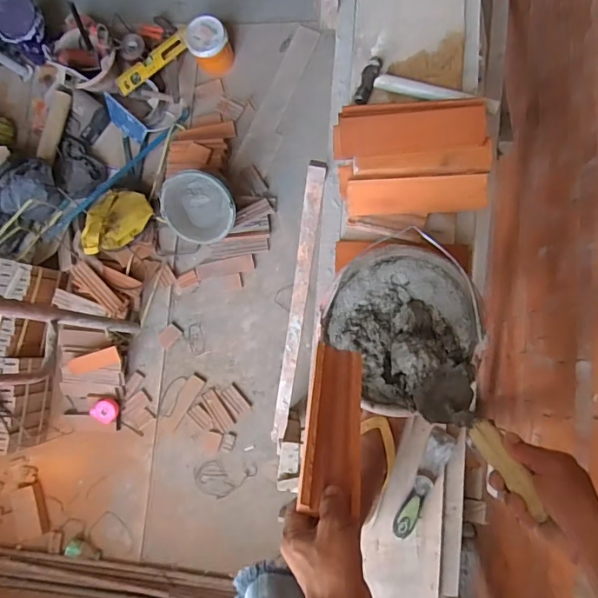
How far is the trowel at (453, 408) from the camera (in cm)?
58.3
